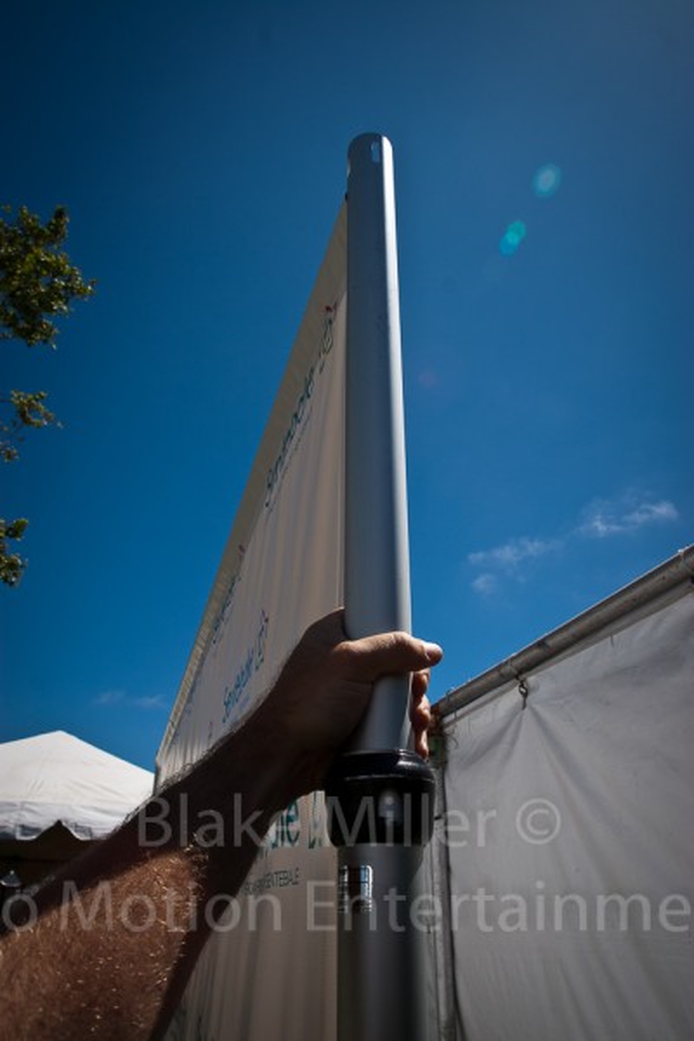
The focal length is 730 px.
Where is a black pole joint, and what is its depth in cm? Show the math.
Pixel: (380, 798)
Opposite edges: (327, 800), (432, 797)
Span in pixels = sqrt((432 - 327)^2 + (800 - 797)^2) = 105 px
Actual span: about 7.2 cm
Depth = focal length * actual span / span in pixels = 730 * 7.2 / 105 = 50.1 cm
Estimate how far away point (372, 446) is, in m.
0.59
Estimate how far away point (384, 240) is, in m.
0.69
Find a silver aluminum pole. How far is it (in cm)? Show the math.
Pixel: (375, 606)
Opposite edges: (368, 134), (382, 1036)
Span in pixels = sqrt((382 - 368)^2 + (1036 - 134)^2) = 902 px
Actual span: about 63.6 cm
Depth = focal length * actual span / span in pixels = 730 * 63.6 / 902 = 51.5 cm
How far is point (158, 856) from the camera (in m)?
0.51
